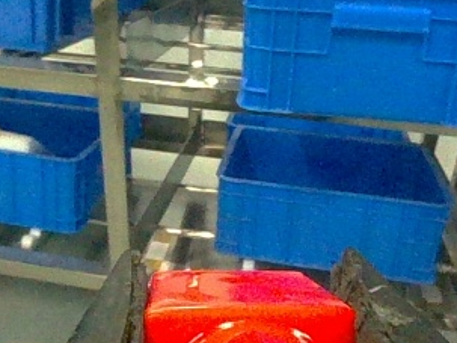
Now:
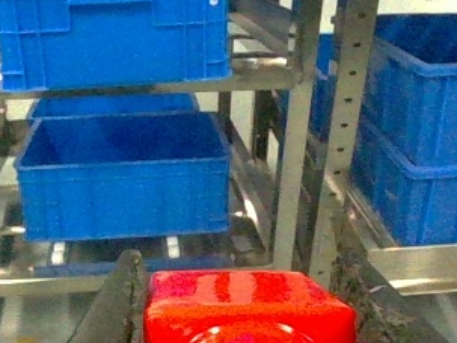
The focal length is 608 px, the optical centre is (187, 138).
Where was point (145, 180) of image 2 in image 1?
[352, 214]
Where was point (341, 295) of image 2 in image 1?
on the gripper
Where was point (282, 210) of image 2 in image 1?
out of view
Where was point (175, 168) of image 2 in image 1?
[388, 207]
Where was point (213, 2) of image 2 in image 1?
out of view
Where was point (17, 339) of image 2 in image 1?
out of view
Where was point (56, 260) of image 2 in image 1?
hidden
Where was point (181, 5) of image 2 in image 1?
out of view
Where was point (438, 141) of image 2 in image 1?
out of view
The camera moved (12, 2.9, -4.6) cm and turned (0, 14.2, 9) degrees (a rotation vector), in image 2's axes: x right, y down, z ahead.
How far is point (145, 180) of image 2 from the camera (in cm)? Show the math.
Match in image 1: (352, 214)
Lens distortion: small
Corrected for the turn = (352, 214) rotated by (0, -14.2, -9) degrees = (207, 197)
Disparity in x = 207 - 145 = 62 px
Pixels from centre = 207 - 187 = 20 px
Depth = (focal length * move right - pixels from centre * move ahead) / disparity = (608 * 12 - 20 * (-4.6)) / 62 = (7296 - (-92)) / 62 = 7388 / 62 = 119.2 cm
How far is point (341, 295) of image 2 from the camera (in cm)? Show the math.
Match in image 1: it moves with the camera, so can't triangulate
Depth by eye ≈ 8.9 cm
